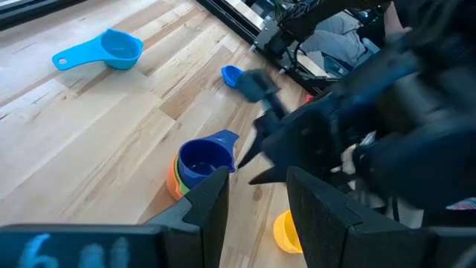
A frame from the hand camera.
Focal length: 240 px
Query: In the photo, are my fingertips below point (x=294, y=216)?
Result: no
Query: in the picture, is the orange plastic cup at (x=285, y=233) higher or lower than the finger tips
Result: lower
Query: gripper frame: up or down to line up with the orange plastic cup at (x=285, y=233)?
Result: down
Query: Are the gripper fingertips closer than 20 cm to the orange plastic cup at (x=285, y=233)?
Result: no
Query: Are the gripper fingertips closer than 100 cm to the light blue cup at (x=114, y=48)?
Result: yes
